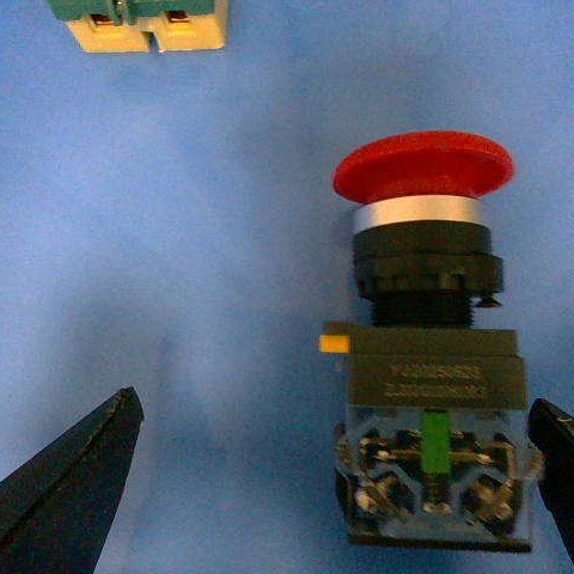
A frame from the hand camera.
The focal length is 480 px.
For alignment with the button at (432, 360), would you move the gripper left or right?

Right

